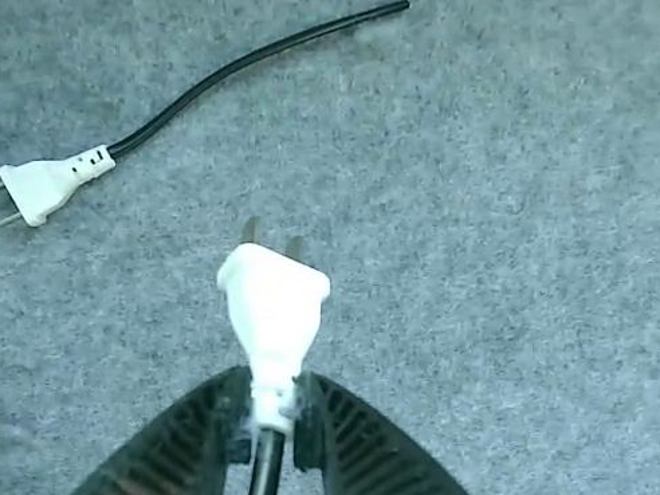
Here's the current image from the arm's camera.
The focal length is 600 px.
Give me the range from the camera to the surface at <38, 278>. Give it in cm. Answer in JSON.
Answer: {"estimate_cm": 23.1}
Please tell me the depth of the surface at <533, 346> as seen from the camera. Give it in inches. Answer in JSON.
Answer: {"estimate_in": 10.3}
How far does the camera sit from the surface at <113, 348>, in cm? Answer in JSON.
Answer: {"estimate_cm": 23.7}
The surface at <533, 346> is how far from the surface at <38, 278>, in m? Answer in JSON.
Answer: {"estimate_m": 0.204}
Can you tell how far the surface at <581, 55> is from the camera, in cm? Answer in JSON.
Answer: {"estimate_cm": 25.0}
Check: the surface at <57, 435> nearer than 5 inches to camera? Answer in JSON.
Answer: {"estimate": false}
